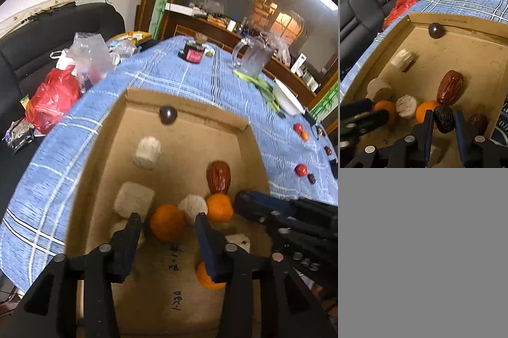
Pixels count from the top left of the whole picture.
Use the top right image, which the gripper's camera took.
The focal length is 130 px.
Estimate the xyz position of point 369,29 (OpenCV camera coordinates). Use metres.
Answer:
(-0.423, -0.405, 0.872)

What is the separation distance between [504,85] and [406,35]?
0.20 m

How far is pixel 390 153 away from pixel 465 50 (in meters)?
0.17

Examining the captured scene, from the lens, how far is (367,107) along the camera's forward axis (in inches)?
6.57

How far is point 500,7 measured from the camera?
0.654ft

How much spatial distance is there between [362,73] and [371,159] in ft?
0.58

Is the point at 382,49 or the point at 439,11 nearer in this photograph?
the point at 382,49

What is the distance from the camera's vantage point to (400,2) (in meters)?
0.58

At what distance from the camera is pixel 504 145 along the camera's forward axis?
0.390 feet

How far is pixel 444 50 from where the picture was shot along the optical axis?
20.2 cm

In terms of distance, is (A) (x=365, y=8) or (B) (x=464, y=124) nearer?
(B) (x=464, y=124)

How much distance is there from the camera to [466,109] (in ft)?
0.50

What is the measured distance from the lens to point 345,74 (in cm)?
83.9

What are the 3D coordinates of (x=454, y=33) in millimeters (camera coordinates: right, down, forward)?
(51, -88, 212)

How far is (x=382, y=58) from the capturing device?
9.05 inches

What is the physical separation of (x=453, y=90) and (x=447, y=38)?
0.351 feet

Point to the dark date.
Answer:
[444, 119]

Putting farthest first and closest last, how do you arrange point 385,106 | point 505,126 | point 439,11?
point 439,11 → point 385,106 → point 505,126
